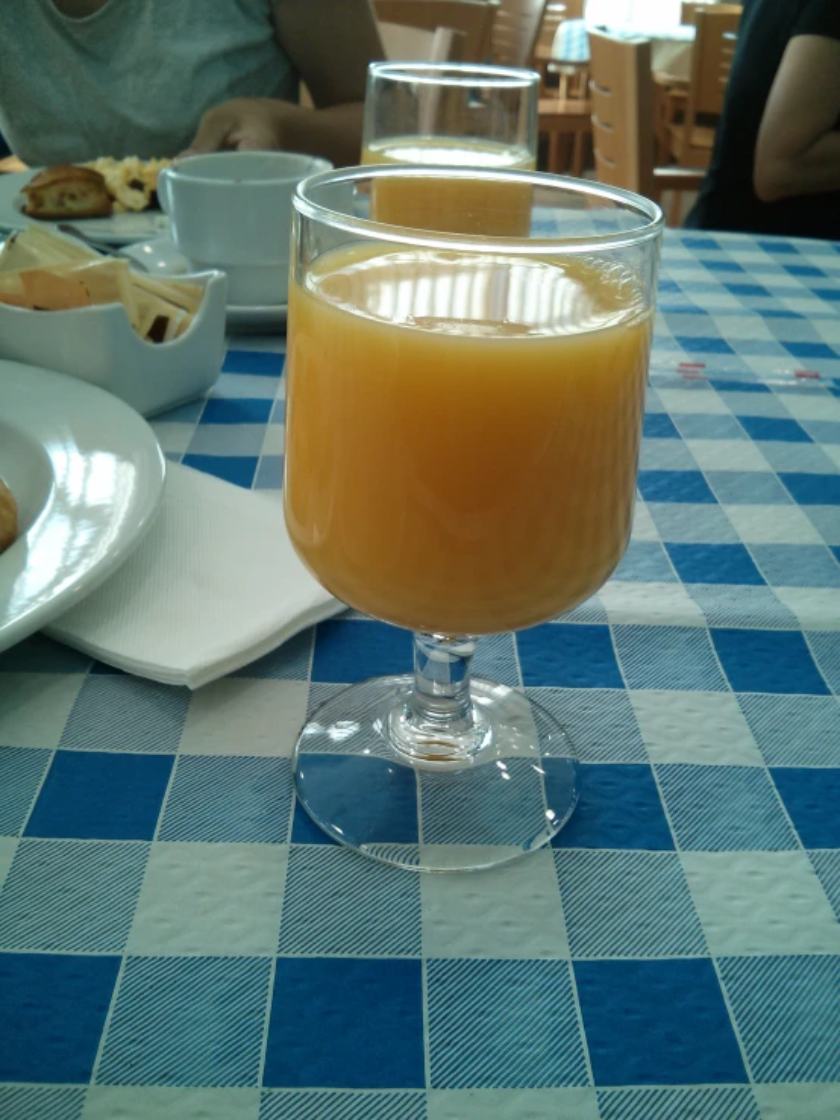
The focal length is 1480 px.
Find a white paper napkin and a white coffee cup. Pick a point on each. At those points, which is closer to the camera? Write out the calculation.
White paper napkin: at (199, 588), depth ≈ 45.8 cm
White coffee cup: at (237, 217), depth ≈ 60.3 cm
Compare the depths: 45.8 < 60.3
Answer: white paper napkin
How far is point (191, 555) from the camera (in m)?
0.47
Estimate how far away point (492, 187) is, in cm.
42.3
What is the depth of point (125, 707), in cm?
43.7
